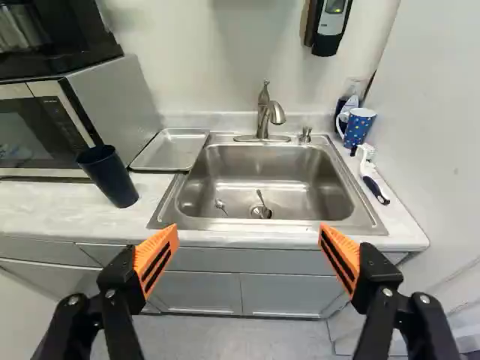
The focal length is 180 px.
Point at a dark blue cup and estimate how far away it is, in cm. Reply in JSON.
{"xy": [110, 176], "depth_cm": 44.6}
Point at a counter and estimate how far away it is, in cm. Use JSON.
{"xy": [68, 210], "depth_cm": 52.2}
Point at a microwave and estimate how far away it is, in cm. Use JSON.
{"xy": [116, 97], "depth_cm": 54.6}
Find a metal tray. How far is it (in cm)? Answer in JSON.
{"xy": [172, 152], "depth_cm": 73.2}
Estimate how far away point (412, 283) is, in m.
0.459
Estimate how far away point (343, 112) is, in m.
0.708
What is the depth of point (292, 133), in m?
0.846
